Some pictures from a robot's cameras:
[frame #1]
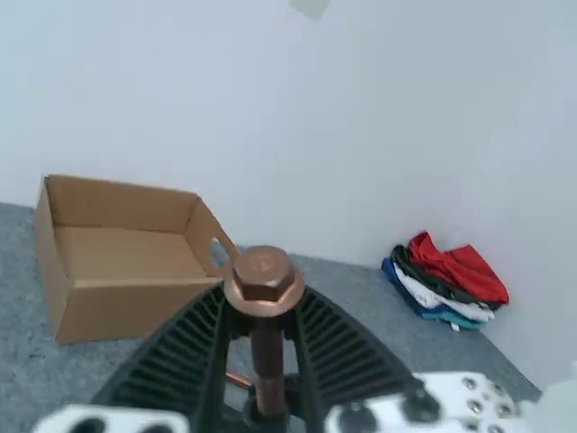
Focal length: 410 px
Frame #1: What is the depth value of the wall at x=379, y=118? 61.7 centimeters
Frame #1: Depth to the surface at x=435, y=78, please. 62.0 centimeters
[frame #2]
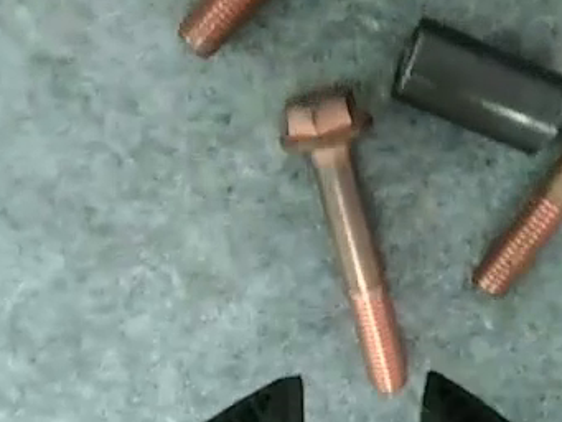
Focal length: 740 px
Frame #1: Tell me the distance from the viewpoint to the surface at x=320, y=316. 10.7 centimeters
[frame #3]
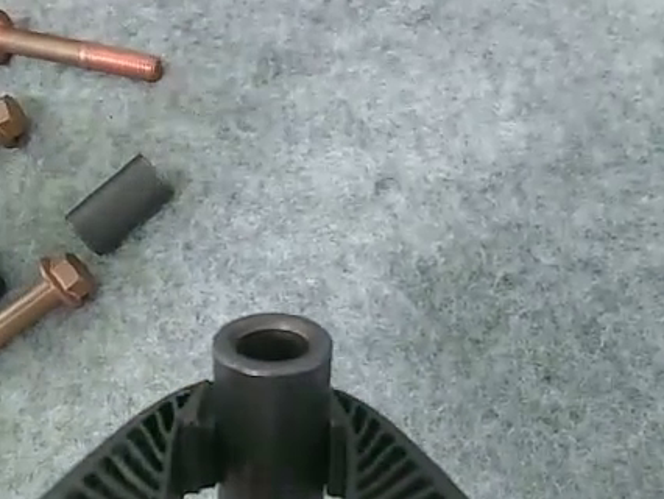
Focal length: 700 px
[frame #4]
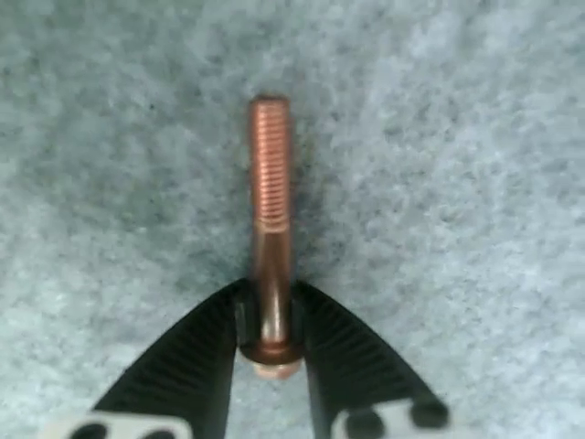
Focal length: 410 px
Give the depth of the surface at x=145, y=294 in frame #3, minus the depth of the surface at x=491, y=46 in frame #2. 8.4 centimeters
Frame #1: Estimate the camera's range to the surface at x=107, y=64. 44.1 centimeters
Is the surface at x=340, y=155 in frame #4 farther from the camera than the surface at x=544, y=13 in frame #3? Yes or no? No
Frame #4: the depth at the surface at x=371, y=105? 9.9 centimeters
